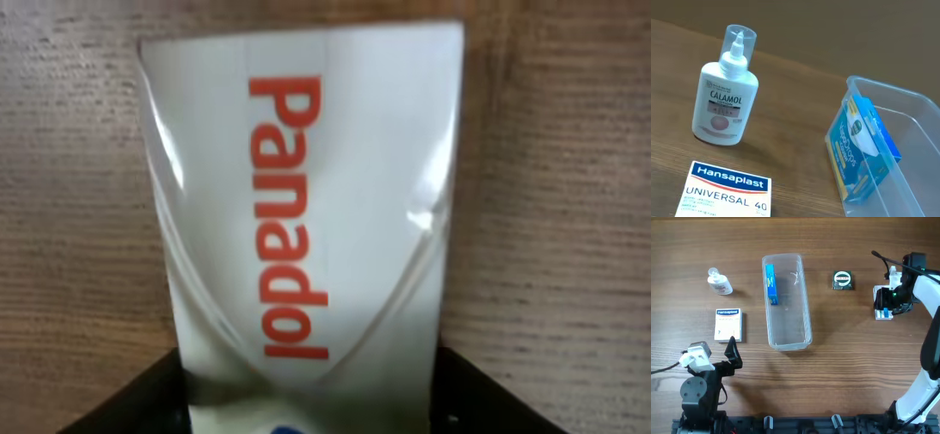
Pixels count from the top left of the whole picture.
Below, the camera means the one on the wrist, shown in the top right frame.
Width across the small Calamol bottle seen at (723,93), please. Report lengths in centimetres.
Around 6.2 centimetres, I'd say.
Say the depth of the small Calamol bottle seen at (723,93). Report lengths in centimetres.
Depth: 29.5 centimetres.
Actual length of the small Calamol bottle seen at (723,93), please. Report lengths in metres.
Somewhere around 0.139 metres.
